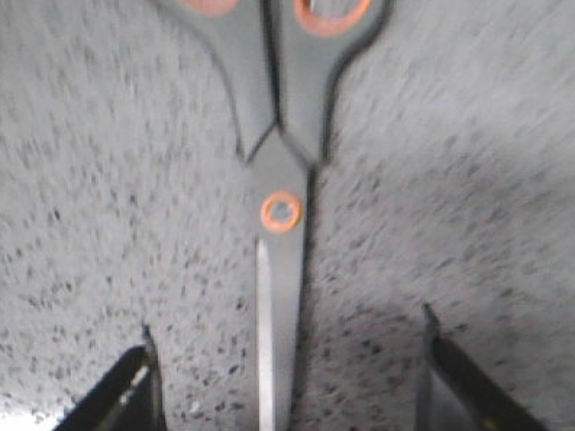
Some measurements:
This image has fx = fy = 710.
[INFO] the scissors fingertip range: 10.6 centimeters
